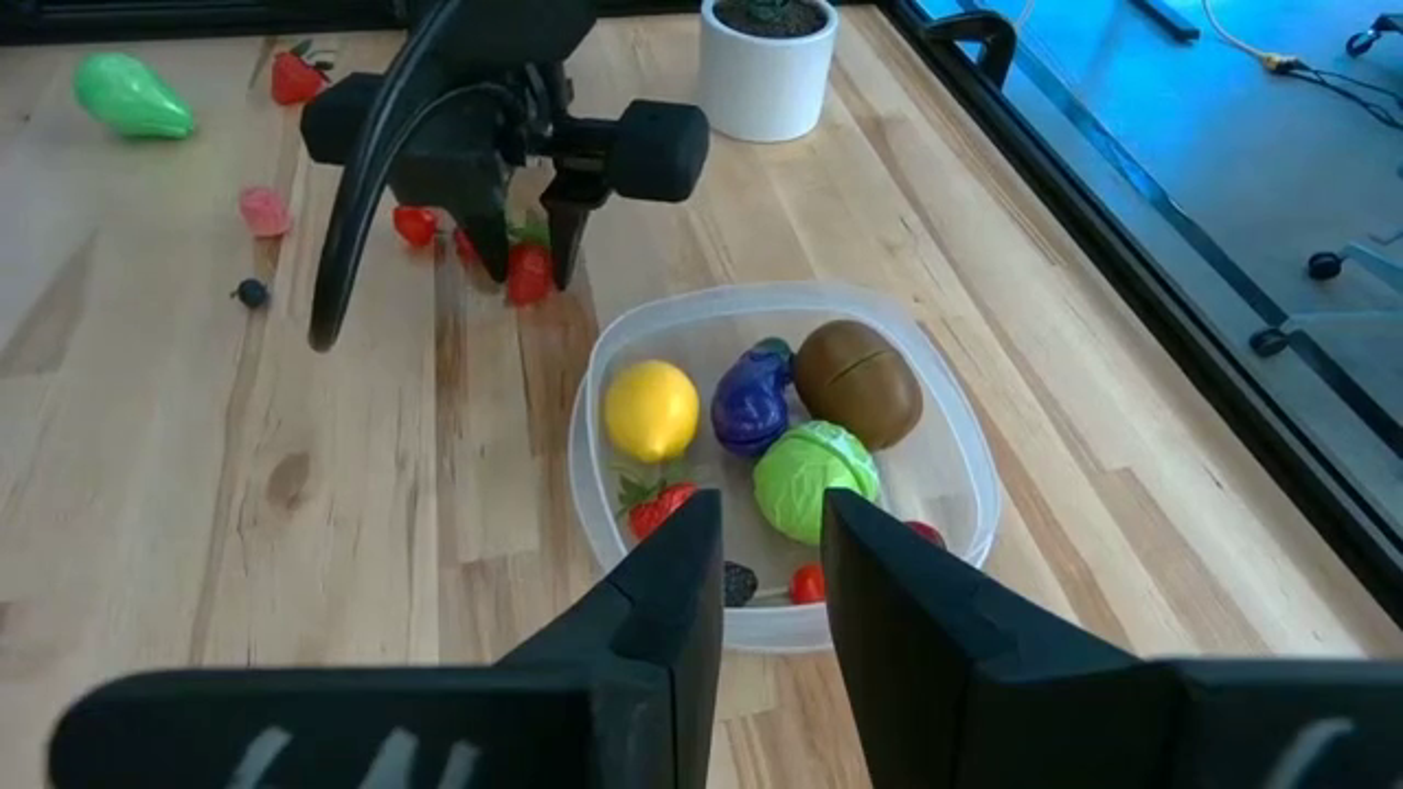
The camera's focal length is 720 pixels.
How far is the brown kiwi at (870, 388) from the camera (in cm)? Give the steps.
Real span ≈ 6.3 cm
Edge pixels: (800, 347), (919, 417)
Apparent span = √((919 - 800)² + (417 - 347)²) = 138 px
Distance from the camera = focal length · real span / apparent span = 720 · 6.3 / 138 = 32.9 cm
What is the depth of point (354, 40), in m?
0.579
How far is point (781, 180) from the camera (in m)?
0.499
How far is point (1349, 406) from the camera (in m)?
1.678
